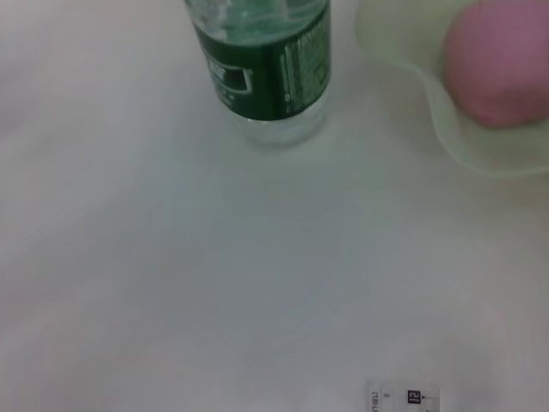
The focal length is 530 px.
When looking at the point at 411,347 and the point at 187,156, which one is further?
the point at 187,156

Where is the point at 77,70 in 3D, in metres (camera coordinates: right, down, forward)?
(-0.118, -0.081, 0.320)

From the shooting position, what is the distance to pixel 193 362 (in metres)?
0.241

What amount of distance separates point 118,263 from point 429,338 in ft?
0.499

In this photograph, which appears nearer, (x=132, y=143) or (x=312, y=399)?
(x=312, y=399)

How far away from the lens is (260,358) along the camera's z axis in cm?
23.8

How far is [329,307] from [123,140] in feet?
0.481

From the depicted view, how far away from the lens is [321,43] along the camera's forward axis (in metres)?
0.227

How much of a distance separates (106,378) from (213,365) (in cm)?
4.9

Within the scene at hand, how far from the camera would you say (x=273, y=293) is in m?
0.250

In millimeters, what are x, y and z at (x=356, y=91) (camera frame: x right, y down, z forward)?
(46, -63, 292)

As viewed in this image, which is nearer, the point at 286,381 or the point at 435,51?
the point at 286,381

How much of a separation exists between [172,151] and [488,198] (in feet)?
0.542

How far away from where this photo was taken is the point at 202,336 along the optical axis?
0.245 metres

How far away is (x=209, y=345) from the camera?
0.243 meters

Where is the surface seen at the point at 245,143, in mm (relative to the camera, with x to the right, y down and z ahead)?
(-16, -34, 286)

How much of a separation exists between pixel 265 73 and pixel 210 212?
8.1 centimetres

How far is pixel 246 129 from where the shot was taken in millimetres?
269

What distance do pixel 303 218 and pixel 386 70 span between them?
0.100 meters

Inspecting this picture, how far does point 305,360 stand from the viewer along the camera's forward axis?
0.774ft

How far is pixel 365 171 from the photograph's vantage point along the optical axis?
272mm
